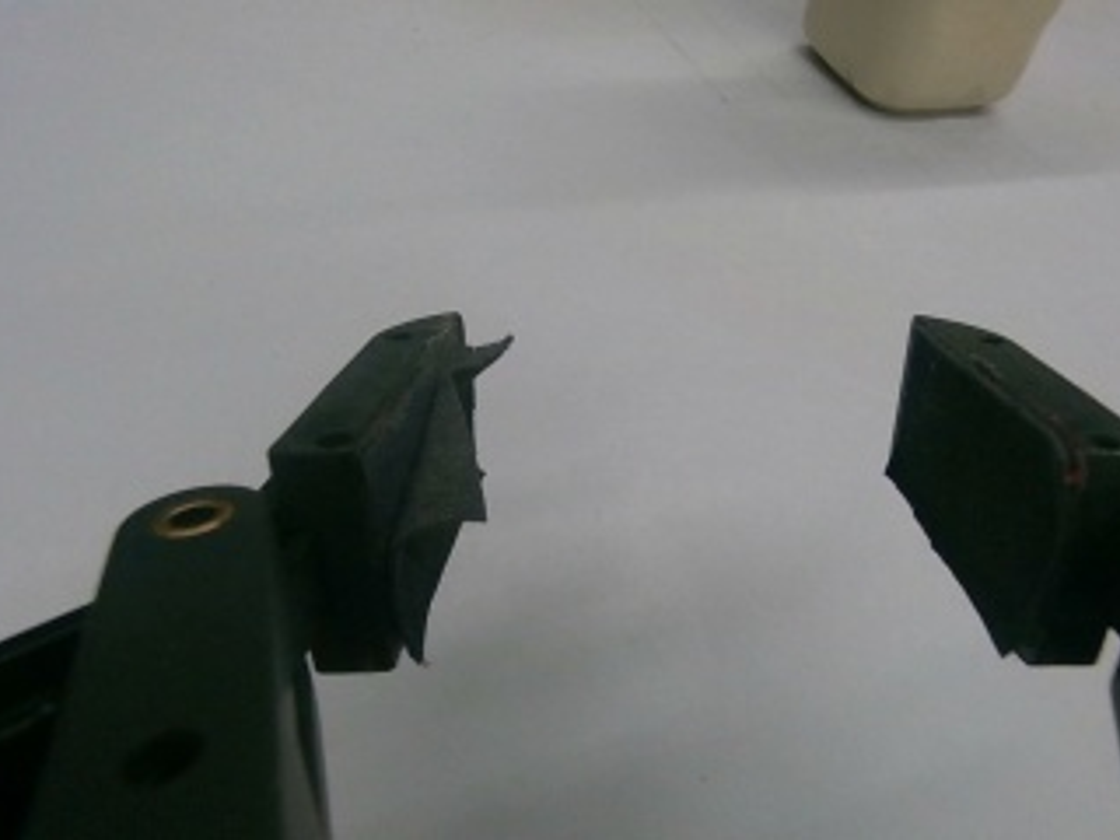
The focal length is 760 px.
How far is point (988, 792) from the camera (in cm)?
14.1
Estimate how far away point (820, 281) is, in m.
0.239
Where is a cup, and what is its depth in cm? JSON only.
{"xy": [929, 50], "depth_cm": 29.8}
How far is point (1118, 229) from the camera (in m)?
0.293
